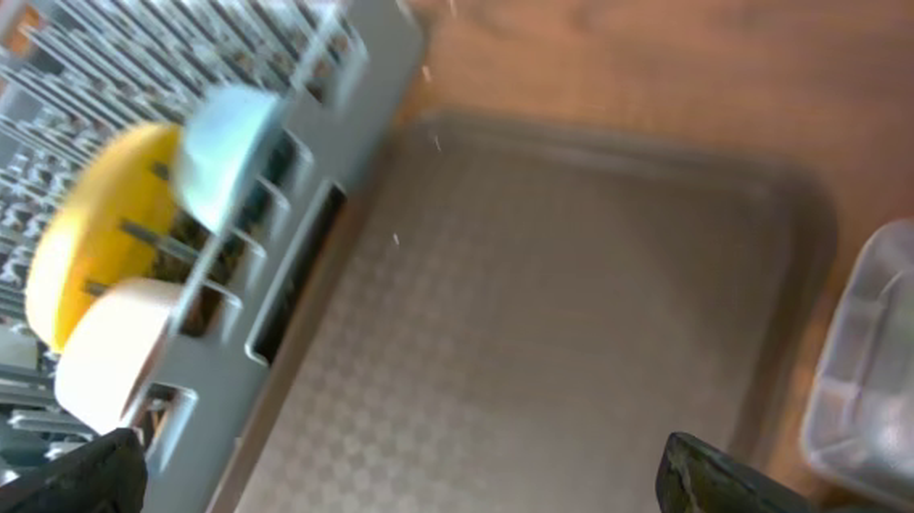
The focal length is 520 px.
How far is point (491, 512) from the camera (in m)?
0.312
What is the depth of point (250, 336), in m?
0.381
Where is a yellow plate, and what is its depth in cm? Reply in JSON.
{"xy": [86, 251], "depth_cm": 33.6}
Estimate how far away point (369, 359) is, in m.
0.375
